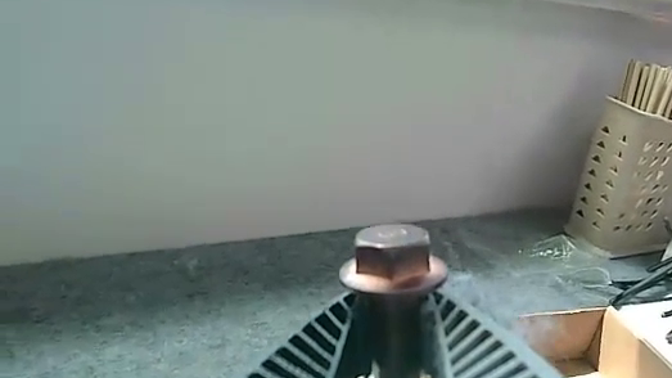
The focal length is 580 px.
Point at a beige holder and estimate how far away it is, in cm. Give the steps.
Location: (649, 171)
Opposite edges: (616, 256), (669, 119)
Span in the image = sqrt((669 - 616)^2 + (256 - 119)^2) = 147 px
Real span: about 15.8 cm
Distance from the camera = focal length * real span / span in the image = 580 * 15.8 / 147 = 62.3 cm
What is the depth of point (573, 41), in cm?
60.7
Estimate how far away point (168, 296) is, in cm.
43.3
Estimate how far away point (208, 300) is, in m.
0.437
